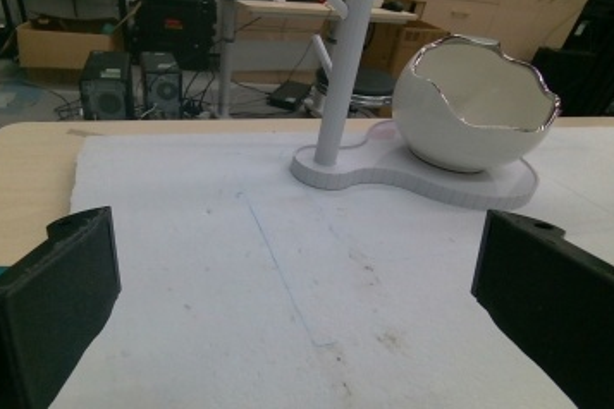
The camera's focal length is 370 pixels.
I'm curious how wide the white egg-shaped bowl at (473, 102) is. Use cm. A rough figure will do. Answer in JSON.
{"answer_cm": 13}

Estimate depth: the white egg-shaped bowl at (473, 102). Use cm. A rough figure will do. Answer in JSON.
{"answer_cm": 39}

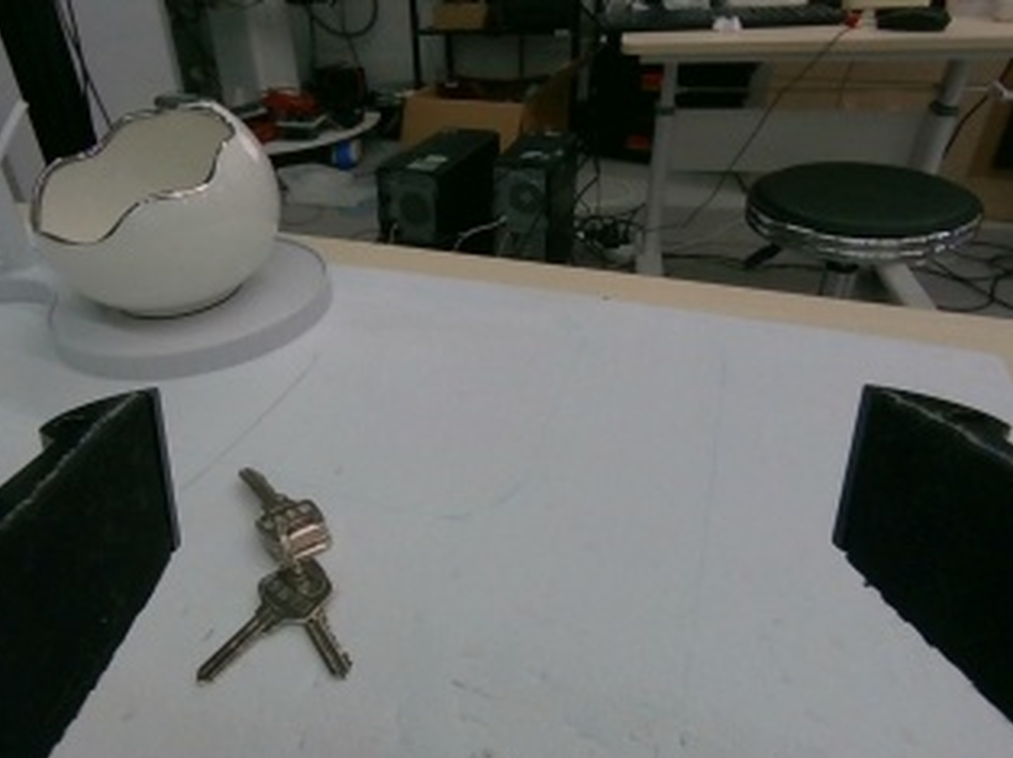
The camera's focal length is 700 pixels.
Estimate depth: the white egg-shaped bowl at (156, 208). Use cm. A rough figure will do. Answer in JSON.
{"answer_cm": 34}

